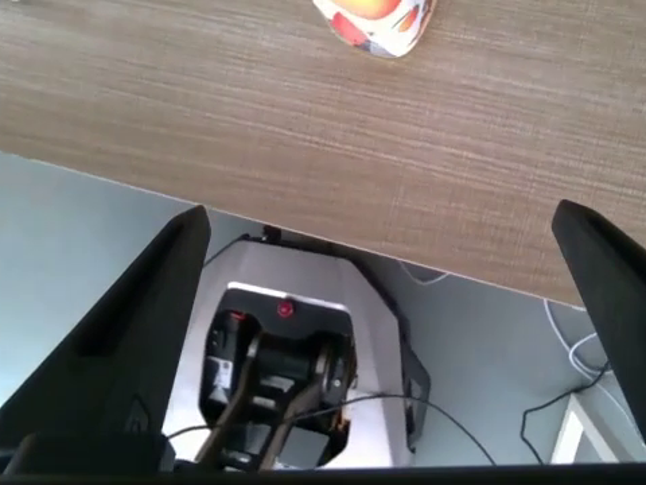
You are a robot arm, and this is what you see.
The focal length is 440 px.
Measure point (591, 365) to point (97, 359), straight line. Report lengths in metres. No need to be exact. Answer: 1.05 m
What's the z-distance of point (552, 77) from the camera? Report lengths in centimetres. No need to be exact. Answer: 24 cm
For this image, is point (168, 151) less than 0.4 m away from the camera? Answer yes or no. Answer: Yes
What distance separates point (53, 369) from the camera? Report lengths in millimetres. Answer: 79 mm
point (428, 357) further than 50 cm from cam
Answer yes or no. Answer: Yes
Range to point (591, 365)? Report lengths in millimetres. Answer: 905 mm
